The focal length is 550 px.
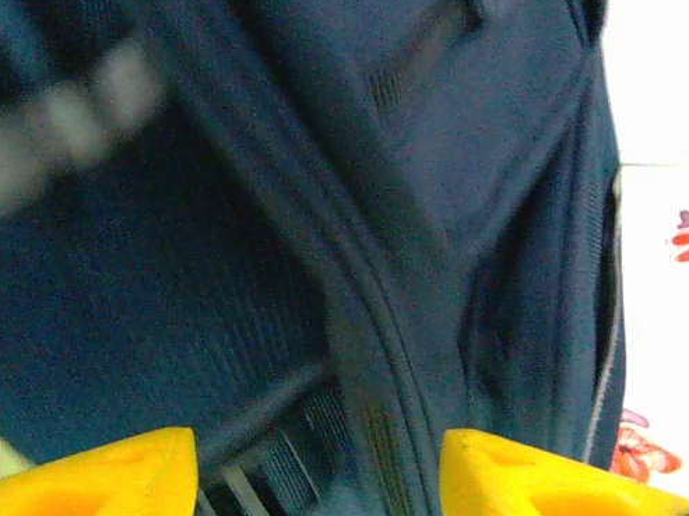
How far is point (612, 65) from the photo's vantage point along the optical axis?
55.2 cm

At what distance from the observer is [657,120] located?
64.5 cm

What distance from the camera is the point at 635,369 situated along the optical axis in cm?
70.5

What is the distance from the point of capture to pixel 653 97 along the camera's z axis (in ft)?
1.960

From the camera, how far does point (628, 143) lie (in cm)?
71.0

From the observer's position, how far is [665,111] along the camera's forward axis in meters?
0.622

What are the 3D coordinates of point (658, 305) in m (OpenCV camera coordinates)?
(0.394, 0.060, 0.710)

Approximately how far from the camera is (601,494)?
0.070 metres

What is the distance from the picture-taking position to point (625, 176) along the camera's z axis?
760mm

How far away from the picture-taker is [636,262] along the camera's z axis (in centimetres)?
73.2
